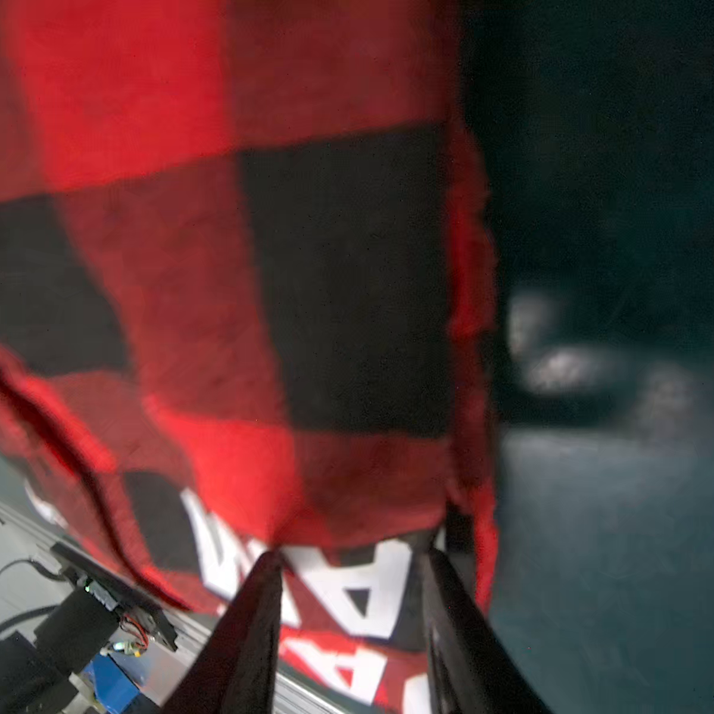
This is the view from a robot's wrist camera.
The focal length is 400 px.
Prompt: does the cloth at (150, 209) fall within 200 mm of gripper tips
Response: yes

